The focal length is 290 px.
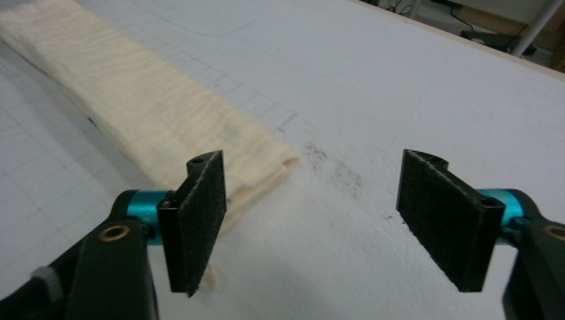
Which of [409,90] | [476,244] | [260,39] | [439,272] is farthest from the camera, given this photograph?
[260,39]

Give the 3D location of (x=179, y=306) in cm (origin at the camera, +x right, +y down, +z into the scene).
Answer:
(-4.8, 6.9, 13.5)

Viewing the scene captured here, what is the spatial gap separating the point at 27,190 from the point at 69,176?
0.022m

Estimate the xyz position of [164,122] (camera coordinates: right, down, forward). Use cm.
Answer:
(-8.2, -2.6, 20.1)

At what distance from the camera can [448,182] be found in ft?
0.257

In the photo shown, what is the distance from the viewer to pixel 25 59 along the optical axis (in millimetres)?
249

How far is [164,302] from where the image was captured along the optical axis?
0.136 meters

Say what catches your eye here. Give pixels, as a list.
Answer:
- towel [133,100]

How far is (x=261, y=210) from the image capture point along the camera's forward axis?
0.174 m

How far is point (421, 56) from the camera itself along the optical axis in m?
0.326

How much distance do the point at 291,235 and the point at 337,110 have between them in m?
0.124

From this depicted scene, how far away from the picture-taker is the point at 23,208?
15.9 cm

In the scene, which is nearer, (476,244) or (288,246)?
(476,244)

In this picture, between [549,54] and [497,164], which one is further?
[549,54]

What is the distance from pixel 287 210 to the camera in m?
0.176

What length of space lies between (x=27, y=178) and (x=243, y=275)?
14.3cm

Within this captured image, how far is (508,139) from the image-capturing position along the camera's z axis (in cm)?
24.3

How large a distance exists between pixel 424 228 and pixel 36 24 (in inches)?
13.84
